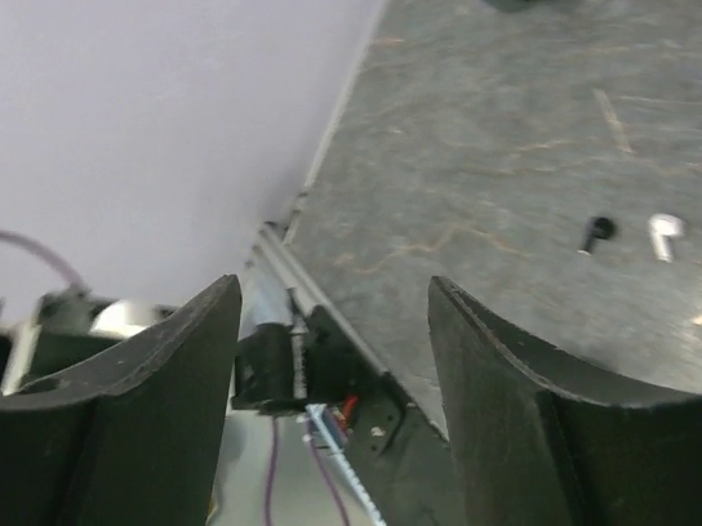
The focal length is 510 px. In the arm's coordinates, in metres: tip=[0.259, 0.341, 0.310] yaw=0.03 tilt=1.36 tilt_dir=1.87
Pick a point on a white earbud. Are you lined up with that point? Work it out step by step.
White earbud: at (666, 226)
Going straight down, the gripper lands at: (696, 348)
Gap right in the picture ≈ 0.004 m
Gap up in the picture ≈ 0.080 m
Picture right, in the arm's axes = (cos(yaw), sin(yaw)) = (cos(0.03), sin(0.03)) = (1.000, 0.030)
Picture up, in the arm's axes = (-sin(yaw), cos(yaw)) = (-0.030, 1.000)
Move = gap right * picture right + gap up * picture up = 0.004 * (1.000, 0.030) + 0.080 * (-0.030, 1.000) = (0.002, 0.080) m
Goal = tip + move = (0.259, 0.341) + (0.002, 0.080) = (0.261, 0.421) m
Distance to move = sqrt(0.002^2 + 0.080^2) = 0.080 m
Lined up (within 0.02 m)? 0.080 >= 0.02, so no
